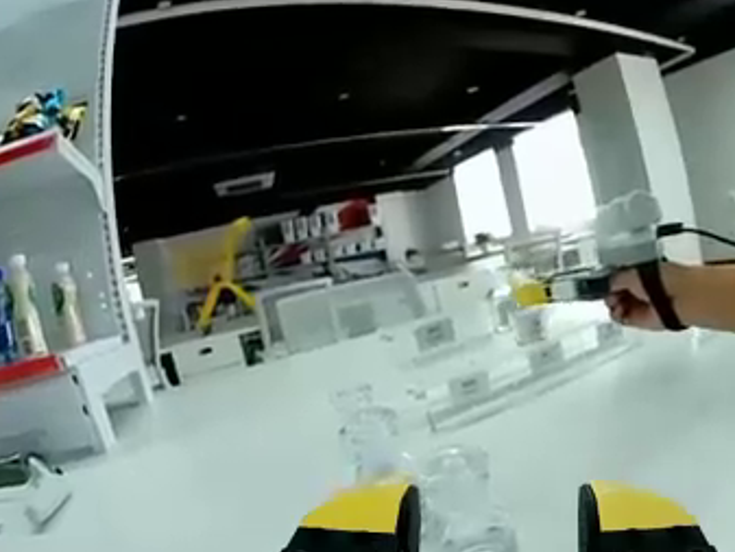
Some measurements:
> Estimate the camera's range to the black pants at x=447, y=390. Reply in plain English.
No black pants in view, so I can't say.
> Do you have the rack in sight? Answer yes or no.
Yes.
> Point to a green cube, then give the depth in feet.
I don't see a green cube.
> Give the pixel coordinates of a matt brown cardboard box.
I don't see any matt brown cardboard box in this image.
